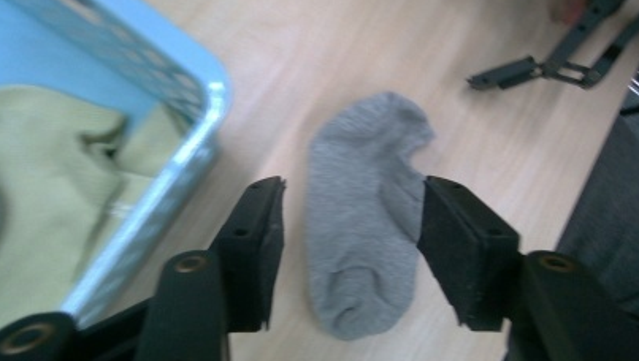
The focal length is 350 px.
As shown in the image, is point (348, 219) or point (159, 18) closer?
point (159, 18)

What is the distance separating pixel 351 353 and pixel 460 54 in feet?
0.703

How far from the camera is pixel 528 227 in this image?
0.239 m

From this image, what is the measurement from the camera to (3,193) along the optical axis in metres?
0.169

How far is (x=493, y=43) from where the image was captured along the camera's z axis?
0.251 metres

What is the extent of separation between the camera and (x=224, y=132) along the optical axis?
204 mm

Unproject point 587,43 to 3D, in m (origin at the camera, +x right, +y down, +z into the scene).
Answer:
(0.203, -0.104, 0.259)

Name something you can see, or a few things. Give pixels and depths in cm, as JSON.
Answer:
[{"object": "sock", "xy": [365, 222], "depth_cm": 20.6}, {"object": "yellow-green cloth", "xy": [56, 167], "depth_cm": 17.1}]

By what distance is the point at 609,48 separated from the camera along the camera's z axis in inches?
7.38

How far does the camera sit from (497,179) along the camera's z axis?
0.786 feet

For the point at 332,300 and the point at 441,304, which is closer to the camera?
the point at 332,300

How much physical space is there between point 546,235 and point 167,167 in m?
0.250

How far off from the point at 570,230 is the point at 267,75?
1.114 ft

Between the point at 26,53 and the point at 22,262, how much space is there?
0.365 ft

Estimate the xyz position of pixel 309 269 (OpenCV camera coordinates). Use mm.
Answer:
(-5, 51, 196)

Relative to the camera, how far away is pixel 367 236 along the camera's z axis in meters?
0.204

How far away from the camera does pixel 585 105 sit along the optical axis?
0.857ft

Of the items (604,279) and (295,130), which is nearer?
(295,130)
